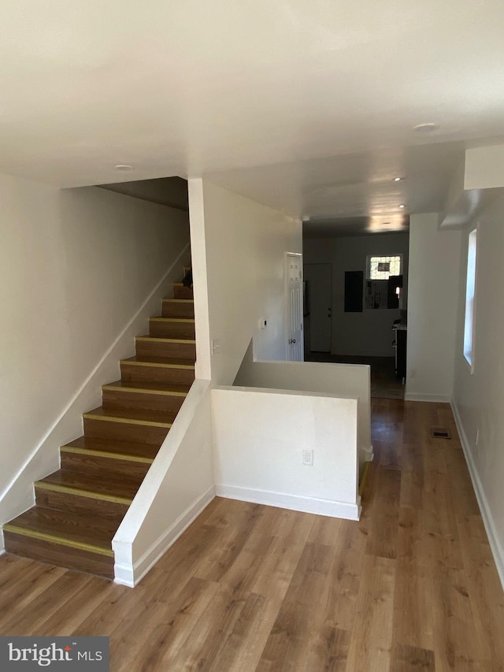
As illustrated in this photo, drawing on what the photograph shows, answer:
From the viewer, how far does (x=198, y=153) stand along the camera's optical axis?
2.49 meters

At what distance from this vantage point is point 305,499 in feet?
10.6

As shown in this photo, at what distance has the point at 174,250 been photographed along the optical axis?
16.1 feet

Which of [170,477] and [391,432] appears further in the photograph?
[391,432]

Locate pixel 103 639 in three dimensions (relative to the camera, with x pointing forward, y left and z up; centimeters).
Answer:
(215, 72, -146)

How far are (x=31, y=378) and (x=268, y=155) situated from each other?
7.23ft

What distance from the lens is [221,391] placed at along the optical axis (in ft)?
11.1

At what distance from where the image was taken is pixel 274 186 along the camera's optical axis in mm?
3553

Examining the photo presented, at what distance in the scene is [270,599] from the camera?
2373 millimetres

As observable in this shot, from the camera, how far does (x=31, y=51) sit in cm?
132

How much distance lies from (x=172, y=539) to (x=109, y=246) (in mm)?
2438

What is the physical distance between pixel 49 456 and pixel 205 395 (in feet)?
4.05

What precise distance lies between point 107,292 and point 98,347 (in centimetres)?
49

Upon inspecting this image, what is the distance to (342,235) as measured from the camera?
8.47 meters

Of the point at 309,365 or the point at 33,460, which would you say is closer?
the point at 33,460

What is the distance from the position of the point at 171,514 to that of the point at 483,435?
7.53 feet

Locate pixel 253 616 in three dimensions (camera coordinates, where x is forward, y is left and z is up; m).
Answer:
(2.26, -0.01, -1.42)

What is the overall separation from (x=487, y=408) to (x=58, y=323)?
10.5 ft

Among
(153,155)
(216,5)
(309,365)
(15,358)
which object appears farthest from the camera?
(309,365)

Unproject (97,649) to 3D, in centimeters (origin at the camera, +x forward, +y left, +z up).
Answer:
(210, 73, -148)

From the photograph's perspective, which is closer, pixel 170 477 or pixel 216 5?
pixel 216 5

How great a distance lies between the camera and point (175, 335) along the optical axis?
4297 millimetres

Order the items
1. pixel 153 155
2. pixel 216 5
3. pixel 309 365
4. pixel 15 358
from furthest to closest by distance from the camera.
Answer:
pixel 309 365 → pixel 15 358 → pixel 153 155 → pixel 216 5
